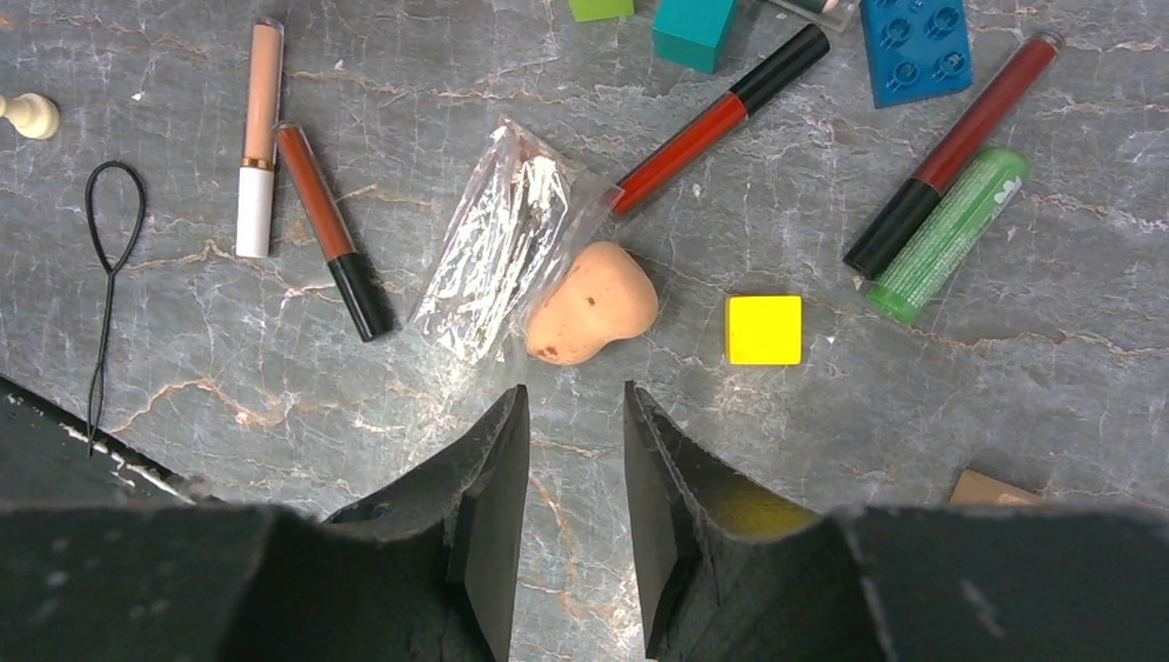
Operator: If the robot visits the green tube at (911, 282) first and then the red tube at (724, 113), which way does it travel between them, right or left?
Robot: left
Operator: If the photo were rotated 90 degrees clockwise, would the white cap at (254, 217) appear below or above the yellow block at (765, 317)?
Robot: above
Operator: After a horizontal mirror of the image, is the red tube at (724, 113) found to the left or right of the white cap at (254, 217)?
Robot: left
